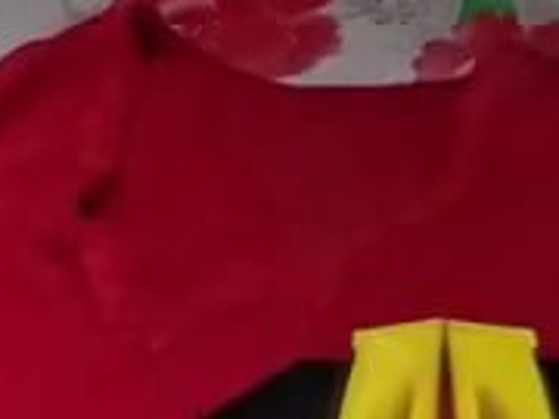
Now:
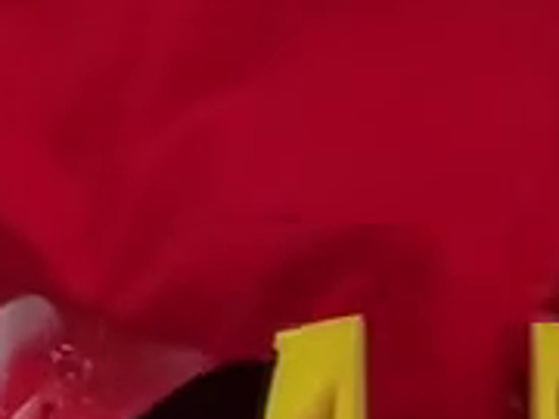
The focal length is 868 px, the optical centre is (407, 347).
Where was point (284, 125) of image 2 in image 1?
out of view
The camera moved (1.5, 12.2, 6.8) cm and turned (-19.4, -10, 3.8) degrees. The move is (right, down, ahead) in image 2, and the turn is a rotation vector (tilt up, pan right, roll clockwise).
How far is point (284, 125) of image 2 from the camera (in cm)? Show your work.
Same point in image 1: out of view, so can't triangulate
Estimated depth ~ 19.8 cm
